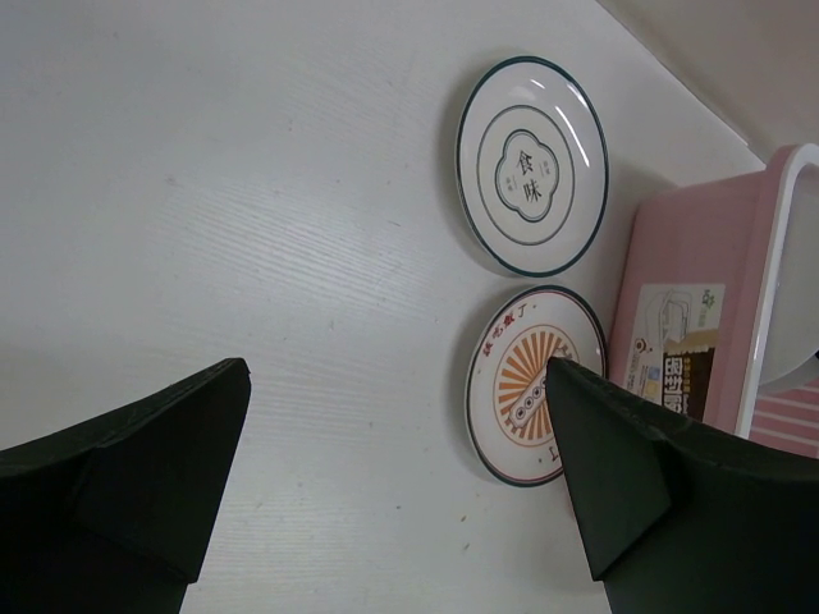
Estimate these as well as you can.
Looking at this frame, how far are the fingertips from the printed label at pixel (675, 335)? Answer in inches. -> 15.0 inches.
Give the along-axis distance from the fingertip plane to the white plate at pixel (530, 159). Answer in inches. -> 11.5 inches.
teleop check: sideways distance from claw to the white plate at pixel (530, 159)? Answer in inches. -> Right: 4.2 inches.
